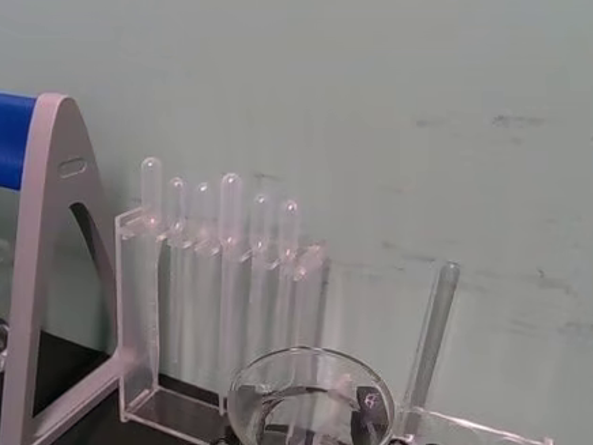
How much greater is the camera distance to the surface at (184, 119) than to the surface at (378, 59)? Roughly is fine. Don't use digits. seven centimetres
Depth estimate for the surface at (547, 279), please. Roughly is fine. Don't use digits. thirty-seven centimetres
Which would the camera see as farther away: the surface at (65, 290) or the surface at (320, 181)? the surface at (65, 290)
What's the 3D distance the surface at (378, 59) to the surface at (547, 279)? Roughly is fine. Don't use digits. nineteen centimetres
How far into the scene is the surface at (113, 423), counting from the camera? Roughly is fine. Don't use digits. forty-five centimetres
Give the depth of the surface at (535, 52) relative to the camera. Roughly is fine. Don't use digits. thirty-three centimetres
Now find how far the surface at (320, 181) is from the surface at (535, 52). Roughly is fine. Don't use digits. seventeen centimetres
